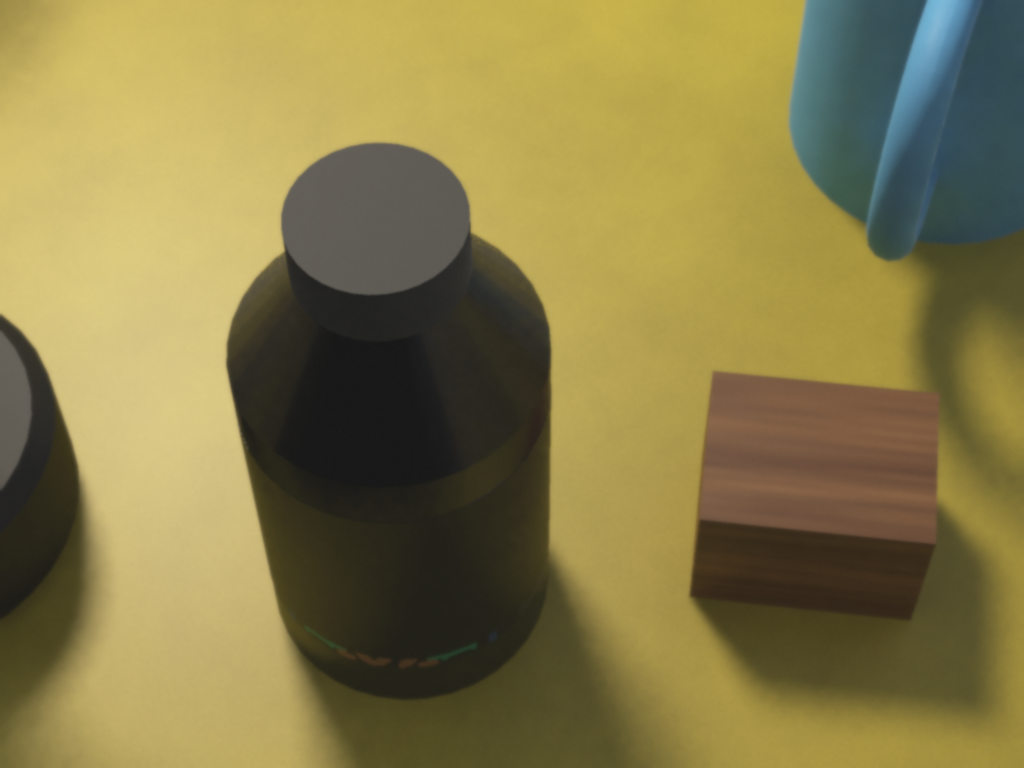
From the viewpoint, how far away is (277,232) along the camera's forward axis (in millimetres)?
494

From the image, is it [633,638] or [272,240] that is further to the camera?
[272,240]

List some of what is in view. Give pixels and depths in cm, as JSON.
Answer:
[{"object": "block", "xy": [816, 495], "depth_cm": 41.9}]

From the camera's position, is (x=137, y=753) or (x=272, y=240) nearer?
(x=137, y=753)

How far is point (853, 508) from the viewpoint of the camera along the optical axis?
1.369 feet

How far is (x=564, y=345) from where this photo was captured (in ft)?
1.564

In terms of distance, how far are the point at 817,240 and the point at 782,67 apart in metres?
0.051

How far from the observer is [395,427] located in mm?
356

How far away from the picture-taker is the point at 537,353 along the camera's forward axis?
14.60 inches

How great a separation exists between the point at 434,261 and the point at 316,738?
0.127m

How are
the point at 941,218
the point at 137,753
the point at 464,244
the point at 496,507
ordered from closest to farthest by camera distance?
the point at 464,244, the point at 496,507, the point at 137,753, the point at 941,218

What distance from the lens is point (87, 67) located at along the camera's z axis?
0.521 metres

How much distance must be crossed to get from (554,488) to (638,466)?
0.019m

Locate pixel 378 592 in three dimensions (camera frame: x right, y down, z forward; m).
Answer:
(-0.024, 0.038, 0.393)

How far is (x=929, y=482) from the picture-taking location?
0.420 metres

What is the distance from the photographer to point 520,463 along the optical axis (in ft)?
1.237

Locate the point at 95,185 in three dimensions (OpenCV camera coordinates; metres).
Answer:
(-0.096, -0.046, 0.502)

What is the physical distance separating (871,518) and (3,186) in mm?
216
